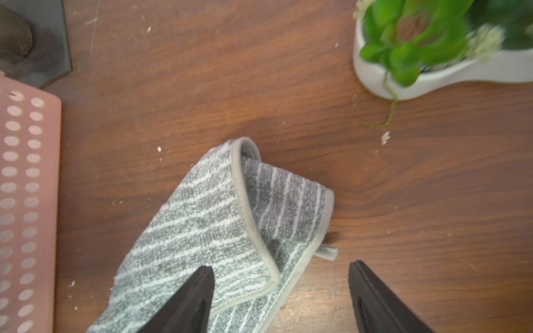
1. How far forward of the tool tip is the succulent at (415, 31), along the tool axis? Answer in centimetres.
Something like 5.9 centimetres.
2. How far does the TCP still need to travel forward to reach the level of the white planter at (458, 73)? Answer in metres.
The white planter at (458, 73): 0.076 metres.
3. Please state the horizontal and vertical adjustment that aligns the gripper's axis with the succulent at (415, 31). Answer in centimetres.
The alignment correction needed for the succulent at (415, 31) in the gripper's frame is 7.7 centimetres right and 10.4 centimetres up.
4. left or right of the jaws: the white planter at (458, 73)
Right, as far as I can tell.
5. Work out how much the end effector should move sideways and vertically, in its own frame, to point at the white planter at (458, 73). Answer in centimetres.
Move the gripper 12.4 centimetres right and 8.5 centimetres up.
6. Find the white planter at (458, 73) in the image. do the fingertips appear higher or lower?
In the image, the fingertips appear lower than the white planter at (458, 73).
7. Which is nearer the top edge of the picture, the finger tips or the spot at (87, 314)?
The finger tips are closer to the top edge than the spot at (87, 314).
